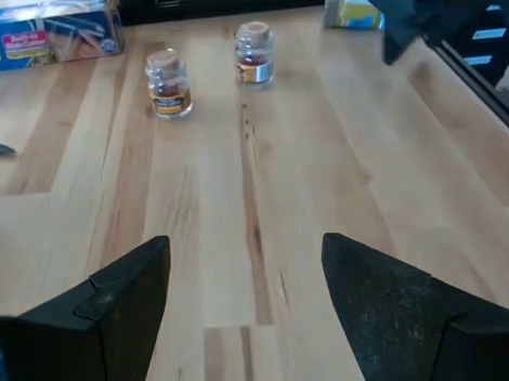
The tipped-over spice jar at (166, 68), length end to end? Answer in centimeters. 6.3
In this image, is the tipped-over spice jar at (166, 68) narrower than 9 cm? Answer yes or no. Yes
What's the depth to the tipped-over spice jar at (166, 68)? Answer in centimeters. 32.0
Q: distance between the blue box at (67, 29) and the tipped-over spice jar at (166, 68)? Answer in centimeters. 19.6
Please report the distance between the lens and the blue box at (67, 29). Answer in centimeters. 43.1
